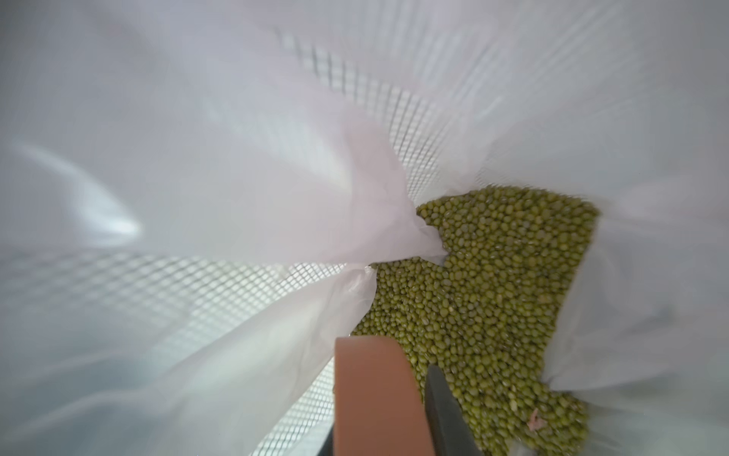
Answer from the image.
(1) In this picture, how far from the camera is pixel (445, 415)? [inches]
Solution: 2.8
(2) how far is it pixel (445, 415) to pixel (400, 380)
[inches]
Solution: 0.7
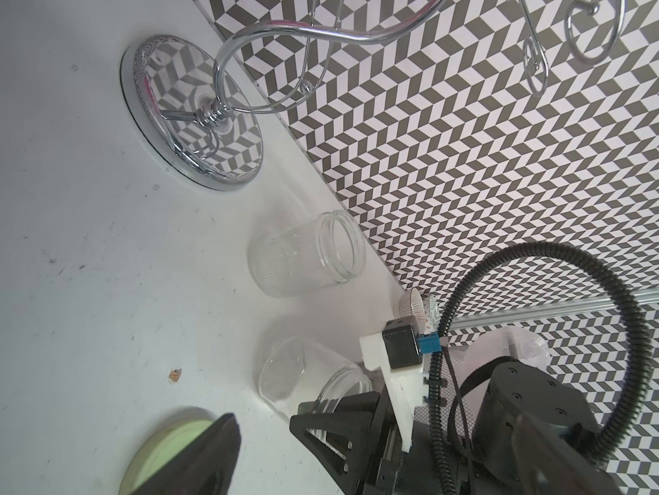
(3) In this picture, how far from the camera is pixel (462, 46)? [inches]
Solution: 14.7
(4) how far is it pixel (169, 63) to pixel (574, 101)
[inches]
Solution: 21.1
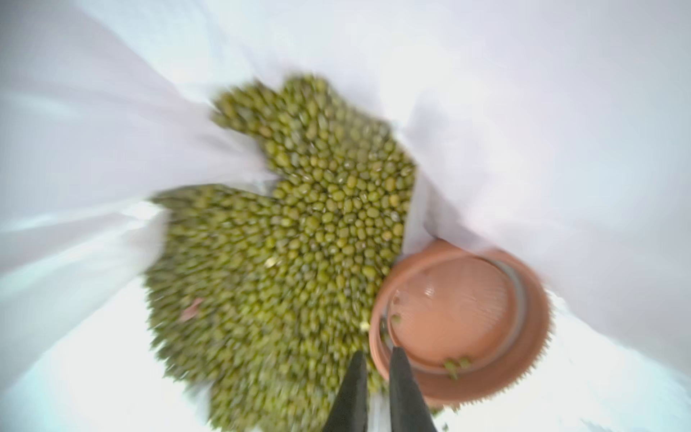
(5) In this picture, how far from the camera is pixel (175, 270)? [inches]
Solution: 5.0
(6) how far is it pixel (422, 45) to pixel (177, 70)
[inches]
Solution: 4.8
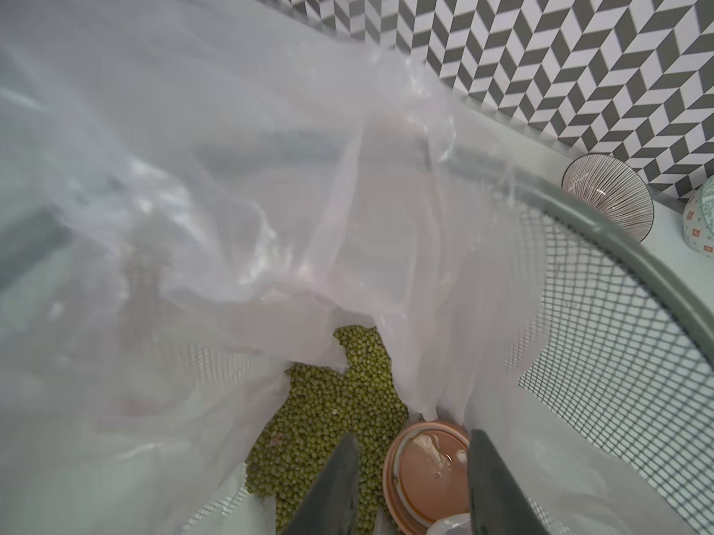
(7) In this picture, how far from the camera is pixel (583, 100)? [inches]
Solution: 14.5
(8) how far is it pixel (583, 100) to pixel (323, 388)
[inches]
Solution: 18.4
